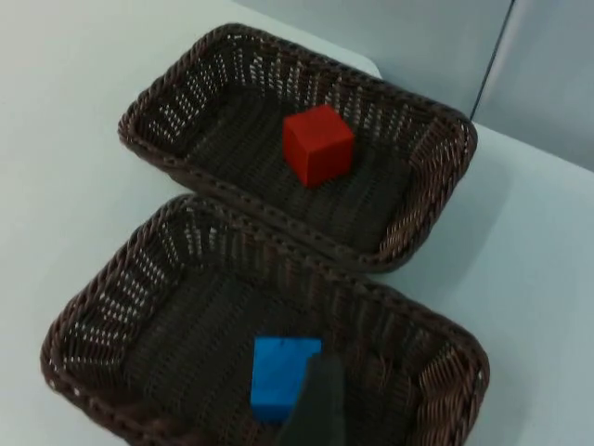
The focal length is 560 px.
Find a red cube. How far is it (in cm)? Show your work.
Position in the image: (317, 143)
Edge pixels: (304, 111), (332, 178)
Span in pixels = √((332 - 304)² + (178 - 111)²) = 73 px
Actual span ≈ 6.7 cm
Distance = focal length × actual span / span in pixels = 560 × 6.7 / 73 = 51.4 cm
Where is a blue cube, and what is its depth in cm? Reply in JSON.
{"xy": [279, 376], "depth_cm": 39.9}
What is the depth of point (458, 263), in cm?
51.3
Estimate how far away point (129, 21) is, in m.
0.688
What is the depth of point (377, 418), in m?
0.086
